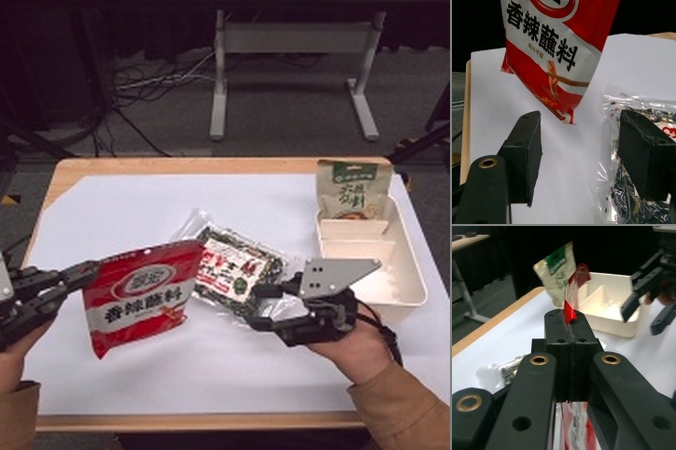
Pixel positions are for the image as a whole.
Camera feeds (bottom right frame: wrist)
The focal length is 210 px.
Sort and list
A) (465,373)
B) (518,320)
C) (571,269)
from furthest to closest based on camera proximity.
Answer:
(518,320) > (571,269) > (465,373)

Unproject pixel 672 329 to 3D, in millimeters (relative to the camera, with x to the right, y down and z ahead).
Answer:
(250, -20, 508)

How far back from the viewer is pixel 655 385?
0.389m

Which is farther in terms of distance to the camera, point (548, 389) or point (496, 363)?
point (496, 363)

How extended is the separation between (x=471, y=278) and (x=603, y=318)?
231.8 cm

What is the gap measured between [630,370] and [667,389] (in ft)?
1.148

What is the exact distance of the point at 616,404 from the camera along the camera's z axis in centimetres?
6.2

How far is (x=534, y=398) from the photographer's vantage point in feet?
0.196

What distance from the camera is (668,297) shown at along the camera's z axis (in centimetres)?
32.5

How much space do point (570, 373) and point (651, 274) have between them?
0.267 meters

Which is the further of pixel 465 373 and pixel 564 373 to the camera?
pixel 465 373

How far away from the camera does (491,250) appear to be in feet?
8.209

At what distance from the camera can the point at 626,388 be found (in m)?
0.064

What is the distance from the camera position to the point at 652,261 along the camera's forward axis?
1.049ft

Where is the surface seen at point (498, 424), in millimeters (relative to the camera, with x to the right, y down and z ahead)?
(-16, 21, 51)

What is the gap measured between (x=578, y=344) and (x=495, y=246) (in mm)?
2826

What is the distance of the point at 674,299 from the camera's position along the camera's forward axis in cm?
32.2
